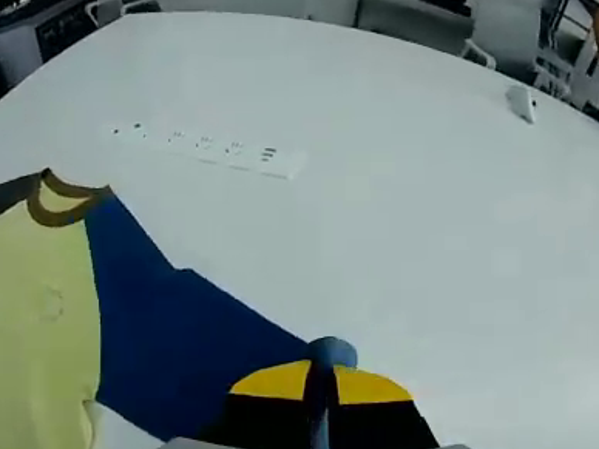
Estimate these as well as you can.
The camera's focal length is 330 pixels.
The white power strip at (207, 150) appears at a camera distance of 0.38 metres.
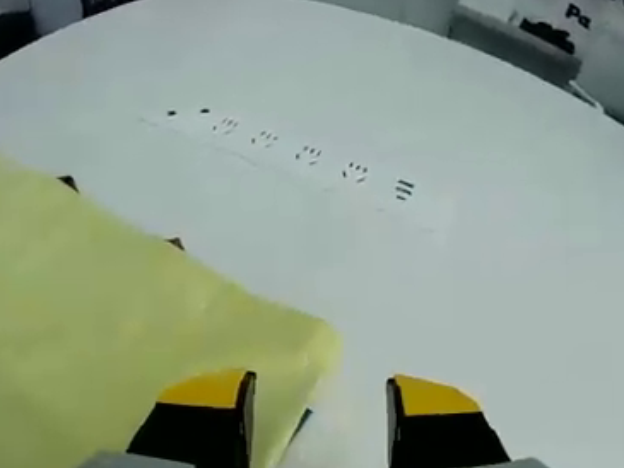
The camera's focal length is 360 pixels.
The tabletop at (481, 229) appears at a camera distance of 0.27 metres.
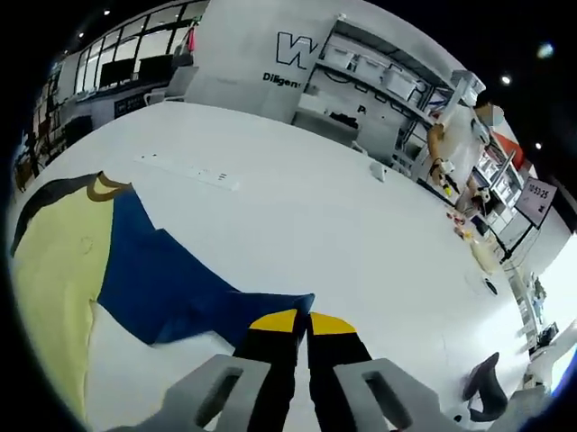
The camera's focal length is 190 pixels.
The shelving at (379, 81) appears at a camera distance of 1.37 metres.
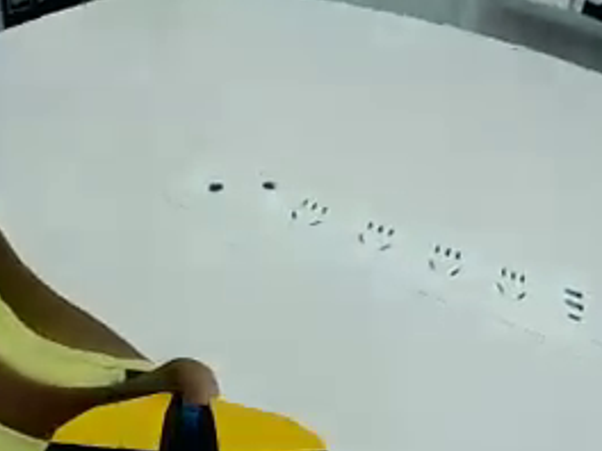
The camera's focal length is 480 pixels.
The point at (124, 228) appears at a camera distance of 0.25 metres.
